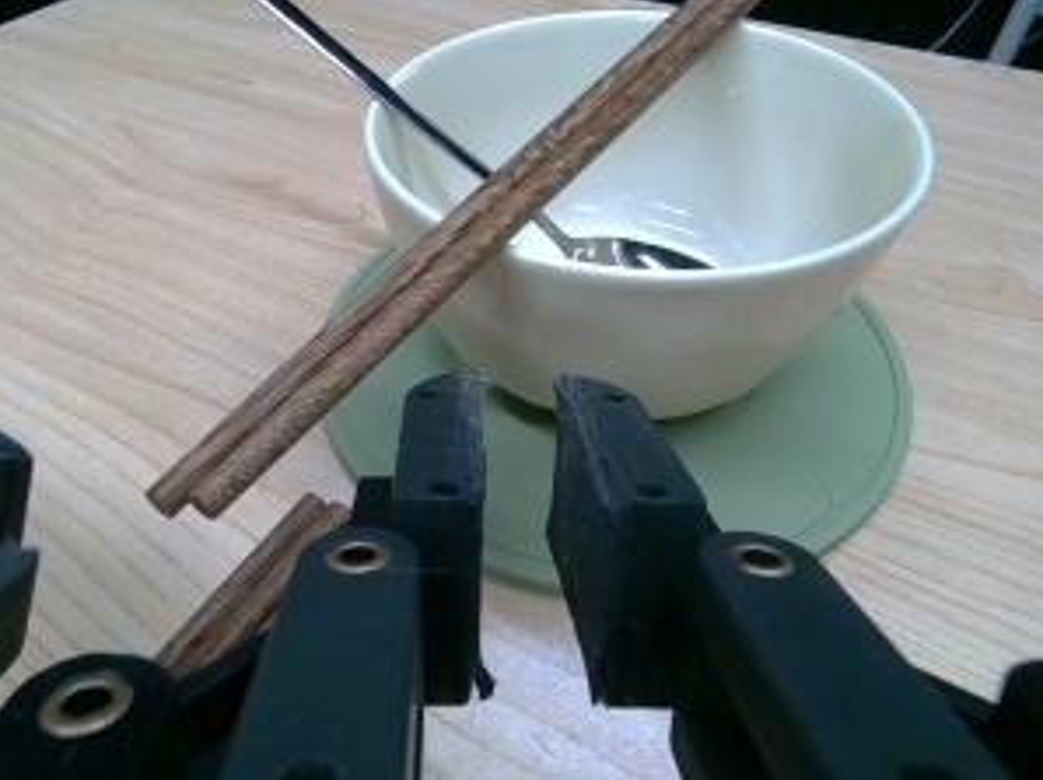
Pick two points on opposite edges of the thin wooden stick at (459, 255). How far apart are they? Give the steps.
Real size ≈ 1.1 cm
Edges: (434, 227), (474, 271)
Size in the image = sqrt((474 - 434)^2 + (271 - 227)^2) = 59 px
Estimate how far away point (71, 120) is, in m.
0.33
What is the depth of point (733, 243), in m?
0.21
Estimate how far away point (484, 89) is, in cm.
20.9
